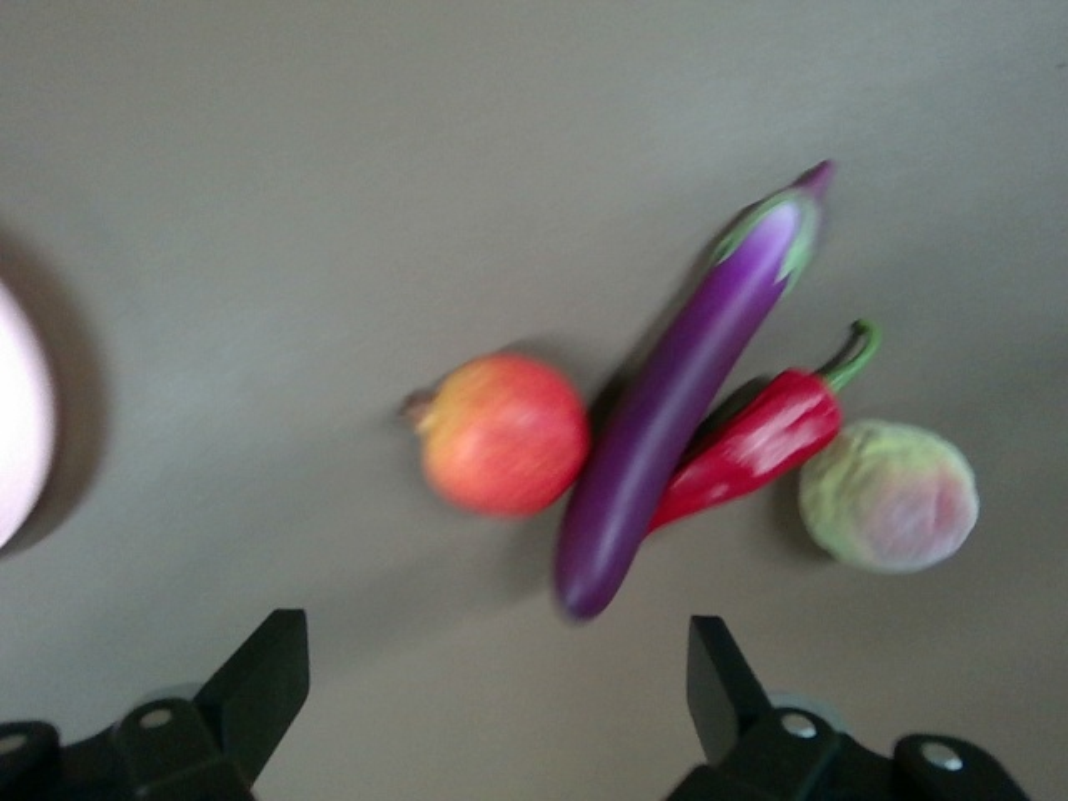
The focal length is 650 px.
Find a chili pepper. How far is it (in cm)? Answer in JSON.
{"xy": [791, 421], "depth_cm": 31.0}
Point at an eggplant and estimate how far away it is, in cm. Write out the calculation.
Pixel: (761, 254)
Edge pixels: (559, 597), (806, 172)
Size in pixels = sqrt((806 - 559)^2 + (597 - 172)^2) = 492 px
True size: about 24.1 cm
Depth = focal length * true size / size in pixels = 650 * 24.1 / 492 = 31.8 cm
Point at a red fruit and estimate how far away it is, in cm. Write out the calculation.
Pixel: (503, 426)
Edge pixels: (426, 475), (579, 398)
Size in pixels = sqrt((579 - 426)^2 + (475 - 398)^2) = 171 px
True size: about 7.8 cm
Depth = focal length * true size / size in pixels = 650 * 7.8 / 171 = 29.6 cm
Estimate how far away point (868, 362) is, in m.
0.345
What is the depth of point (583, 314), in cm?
33.5
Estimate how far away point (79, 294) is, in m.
0.321
